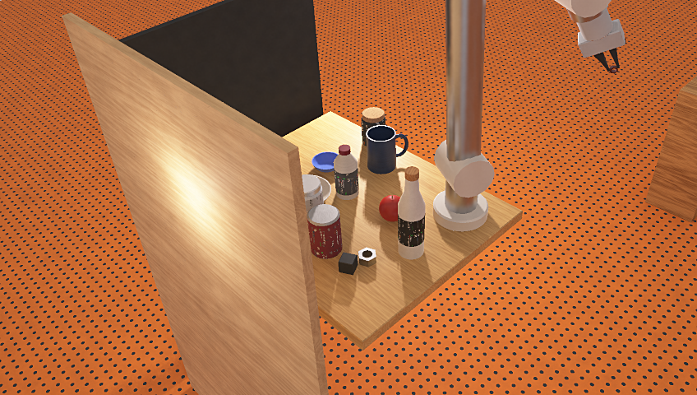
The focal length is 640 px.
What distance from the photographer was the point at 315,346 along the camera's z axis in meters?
1.149

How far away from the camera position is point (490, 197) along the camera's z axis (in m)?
1.620

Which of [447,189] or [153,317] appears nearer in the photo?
[447,189]

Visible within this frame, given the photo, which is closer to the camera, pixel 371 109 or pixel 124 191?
pixel 124 191

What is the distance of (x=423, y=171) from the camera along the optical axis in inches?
67.62

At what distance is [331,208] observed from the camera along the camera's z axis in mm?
1446

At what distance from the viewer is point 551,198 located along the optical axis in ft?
9.025

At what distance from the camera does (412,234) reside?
1414mm

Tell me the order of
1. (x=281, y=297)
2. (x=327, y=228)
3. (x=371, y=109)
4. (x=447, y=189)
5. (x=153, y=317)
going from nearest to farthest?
(x=281, y=297) → (x=327, y=228) → (x=447, y=189) → (x=371, y=109) → (x=153, y=317)

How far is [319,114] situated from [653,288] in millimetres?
1376

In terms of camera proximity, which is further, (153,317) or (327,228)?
(153,317)

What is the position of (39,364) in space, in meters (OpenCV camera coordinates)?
(-1.069, 0.575, 2.209)

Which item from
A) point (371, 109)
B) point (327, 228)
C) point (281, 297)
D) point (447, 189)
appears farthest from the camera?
point (371, 109)

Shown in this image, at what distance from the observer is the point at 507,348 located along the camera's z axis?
2158 mm

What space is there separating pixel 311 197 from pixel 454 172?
1.079ft

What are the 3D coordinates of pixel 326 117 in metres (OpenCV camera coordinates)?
(-0.067, -0.245, 1.956)

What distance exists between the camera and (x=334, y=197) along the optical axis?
1653 millimetres

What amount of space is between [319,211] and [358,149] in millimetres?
422

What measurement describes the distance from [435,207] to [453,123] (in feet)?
0.834

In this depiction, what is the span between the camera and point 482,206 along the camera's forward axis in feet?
5.055

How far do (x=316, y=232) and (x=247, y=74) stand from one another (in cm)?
56.9

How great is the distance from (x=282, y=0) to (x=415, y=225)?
75.3cm

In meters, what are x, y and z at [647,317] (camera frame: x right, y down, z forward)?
(1.042, 0.417, 2.230)
